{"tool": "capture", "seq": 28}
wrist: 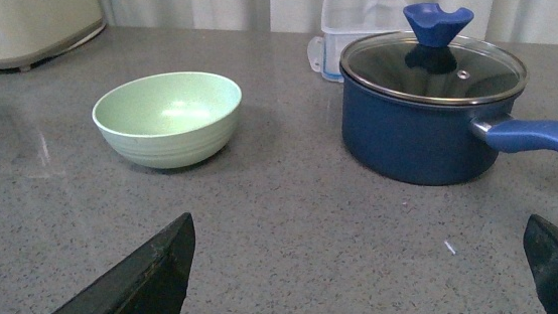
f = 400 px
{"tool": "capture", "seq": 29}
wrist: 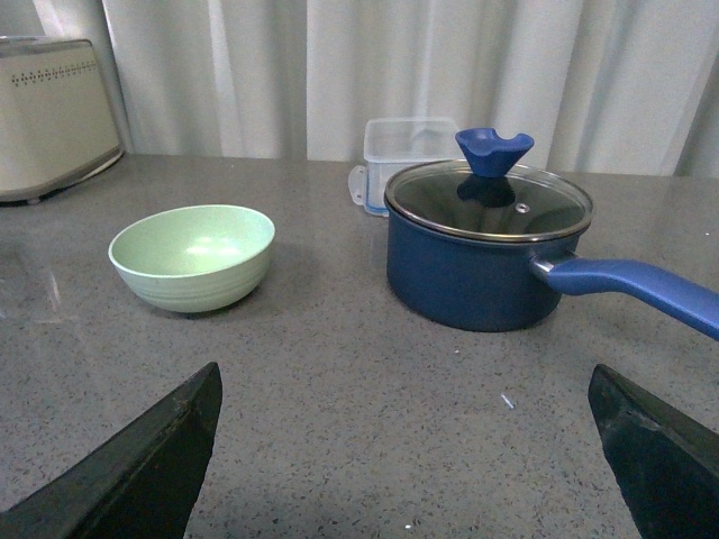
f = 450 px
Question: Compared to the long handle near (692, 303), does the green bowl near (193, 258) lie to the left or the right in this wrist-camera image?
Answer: left

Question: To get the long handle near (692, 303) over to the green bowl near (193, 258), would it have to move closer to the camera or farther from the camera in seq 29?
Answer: farther

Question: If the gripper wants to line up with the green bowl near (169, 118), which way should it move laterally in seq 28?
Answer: left

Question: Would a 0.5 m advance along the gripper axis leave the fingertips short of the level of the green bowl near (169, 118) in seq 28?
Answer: no

